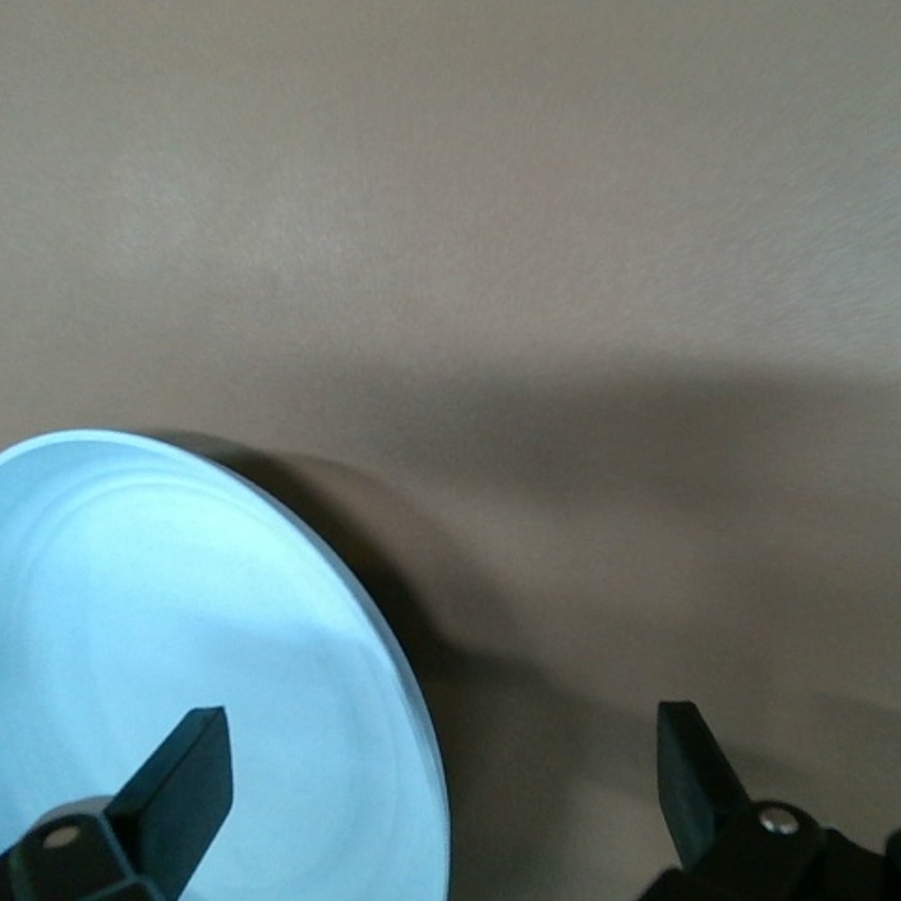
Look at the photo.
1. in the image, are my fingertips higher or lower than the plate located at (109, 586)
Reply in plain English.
The fingertips are lower in the image.
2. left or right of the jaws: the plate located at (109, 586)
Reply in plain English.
Relative to the gripper, the plate located at (109, 586) is on the left.
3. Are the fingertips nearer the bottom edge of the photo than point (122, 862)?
No.
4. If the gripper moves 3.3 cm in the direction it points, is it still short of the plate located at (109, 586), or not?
yes
